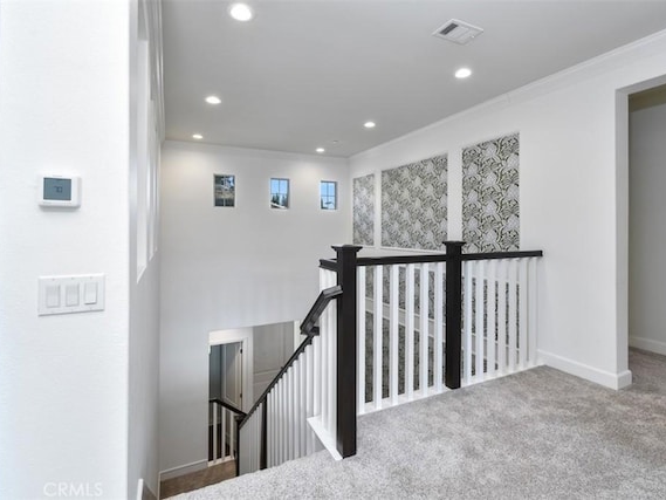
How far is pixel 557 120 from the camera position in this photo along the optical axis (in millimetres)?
3091

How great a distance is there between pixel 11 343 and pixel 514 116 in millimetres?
4000

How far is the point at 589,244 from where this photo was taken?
9.32 feet

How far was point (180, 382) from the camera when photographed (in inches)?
211

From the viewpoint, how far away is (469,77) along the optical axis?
10.4 ft

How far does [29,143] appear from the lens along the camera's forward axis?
1106 mm

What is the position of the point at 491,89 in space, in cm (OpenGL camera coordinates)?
(152, 154, -338)

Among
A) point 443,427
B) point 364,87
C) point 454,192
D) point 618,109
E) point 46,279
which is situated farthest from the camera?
point 454,192

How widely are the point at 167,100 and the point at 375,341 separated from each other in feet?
10.7

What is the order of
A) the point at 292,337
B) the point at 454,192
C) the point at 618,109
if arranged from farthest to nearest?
the point at 292,337, the point at 454,192, the point at 618,109

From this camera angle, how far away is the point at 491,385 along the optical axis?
270cm

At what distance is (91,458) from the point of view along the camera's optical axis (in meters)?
1.17

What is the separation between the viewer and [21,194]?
110 centimetres

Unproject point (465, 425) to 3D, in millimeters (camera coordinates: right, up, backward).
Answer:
(807, -1072, -2143)

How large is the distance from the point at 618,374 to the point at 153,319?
13.5 ft

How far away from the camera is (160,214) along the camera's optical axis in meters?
5.26

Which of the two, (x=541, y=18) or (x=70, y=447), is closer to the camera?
(x=70, y=447)

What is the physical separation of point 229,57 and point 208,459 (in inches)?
252

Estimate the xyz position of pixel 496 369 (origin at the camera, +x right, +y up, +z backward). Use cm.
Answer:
(139, -101, -297)

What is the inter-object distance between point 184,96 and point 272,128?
1.30 m

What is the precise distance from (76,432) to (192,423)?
195 inches

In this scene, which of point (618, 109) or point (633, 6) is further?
point (618, 109)

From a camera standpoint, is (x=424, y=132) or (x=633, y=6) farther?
(x=424, y=132)
